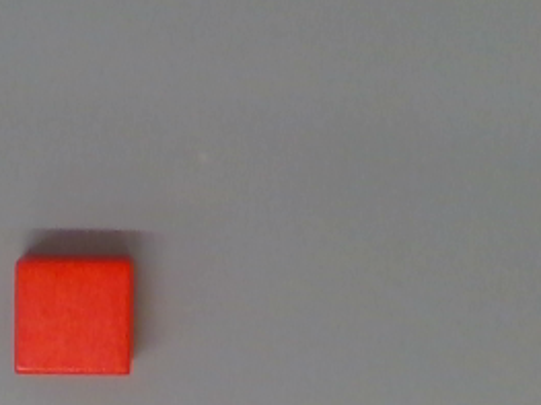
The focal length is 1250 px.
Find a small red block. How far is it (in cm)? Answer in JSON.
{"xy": [75, 299], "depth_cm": 47.7}
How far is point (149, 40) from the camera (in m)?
0.49
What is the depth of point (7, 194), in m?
0.50
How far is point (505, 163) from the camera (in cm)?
49.4
